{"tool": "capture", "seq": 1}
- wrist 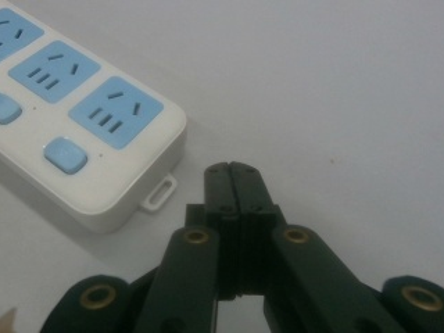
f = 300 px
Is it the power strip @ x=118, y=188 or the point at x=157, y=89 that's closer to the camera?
The power strip @ x=118, y=188.

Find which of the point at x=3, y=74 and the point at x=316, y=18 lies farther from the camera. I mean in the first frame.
The point at x=316, y=18.

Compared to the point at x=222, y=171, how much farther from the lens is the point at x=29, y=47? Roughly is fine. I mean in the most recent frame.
Approximately 0.04 meters.

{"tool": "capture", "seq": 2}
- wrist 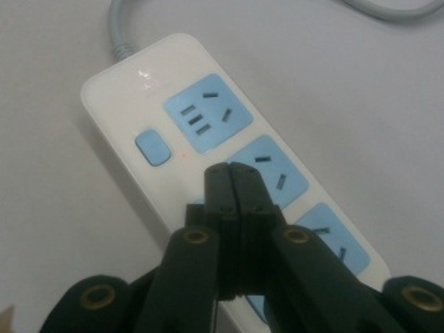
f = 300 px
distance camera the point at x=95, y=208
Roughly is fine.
Approximately 0.15 meters.

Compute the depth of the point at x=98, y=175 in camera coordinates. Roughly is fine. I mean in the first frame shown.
Approximately 0.13 meters.

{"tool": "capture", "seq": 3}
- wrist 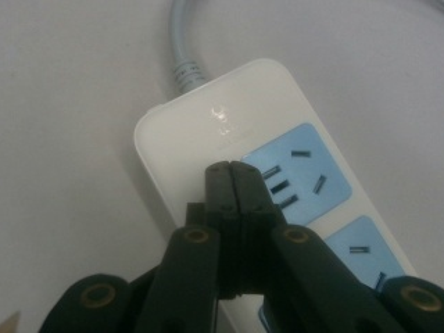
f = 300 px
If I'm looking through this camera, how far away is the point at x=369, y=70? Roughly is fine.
Approximately 0.16 meters.

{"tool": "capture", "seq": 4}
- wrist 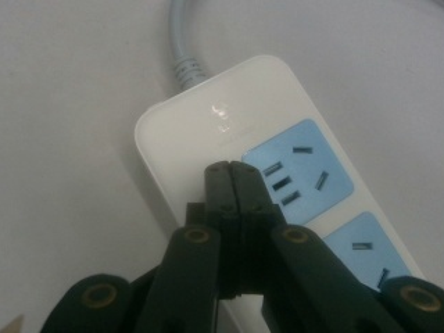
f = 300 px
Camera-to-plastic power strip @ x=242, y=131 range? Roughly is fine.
Approximately 0.12 meters.

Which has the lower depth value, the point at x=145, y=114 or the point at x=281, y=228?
The point at x=281, y=228.

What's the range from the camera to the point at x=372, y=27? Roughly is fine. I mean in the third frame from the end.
Approximately 0.22 meters.

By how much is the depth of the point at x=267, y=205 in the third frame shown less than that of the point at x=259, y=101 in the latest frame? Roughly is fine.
0.04 meters.

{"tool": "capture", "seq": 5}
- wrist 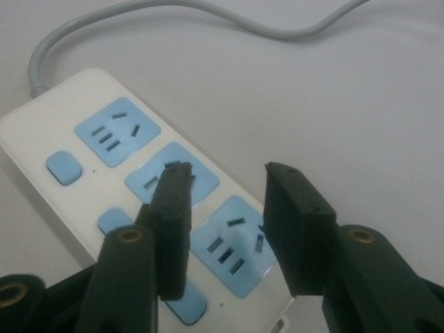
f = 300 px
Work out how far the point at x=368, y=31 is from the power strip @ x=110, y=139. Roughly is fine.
Approximately 0.23 meters.

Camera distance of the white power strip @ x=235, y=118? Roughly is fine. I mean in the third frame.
Approximately 0.12 meters.

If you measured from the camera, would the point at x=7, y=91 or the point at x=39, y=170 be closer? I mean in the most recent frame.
The point at x=39, y=170.

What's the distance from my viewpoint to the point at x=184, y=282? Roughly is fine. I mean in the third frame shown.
Approximately 0.06 meters.

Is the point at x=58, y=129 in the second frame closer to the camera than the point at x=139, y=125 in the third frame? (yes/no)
No.

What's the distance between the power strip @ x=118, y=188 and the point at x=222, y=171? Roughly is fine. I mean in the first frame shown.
Approximately 0.05 meters.

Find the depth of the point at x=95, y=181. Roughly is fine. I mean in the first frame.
Approximately 0.13 meters.

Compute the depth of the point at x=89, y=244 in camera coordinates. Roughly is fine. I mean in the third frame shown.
Approximately 0.13 meters.

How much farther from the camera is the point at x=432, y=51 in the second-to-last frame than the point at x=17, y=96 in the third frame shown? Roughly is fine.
0.04 meters.

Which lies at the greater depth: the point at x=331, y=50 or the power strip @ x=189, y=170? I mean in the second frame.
The point at x=331, y=50.

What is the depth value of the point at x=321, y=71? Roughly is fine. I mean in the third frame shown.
Approximately 0.16 meters.

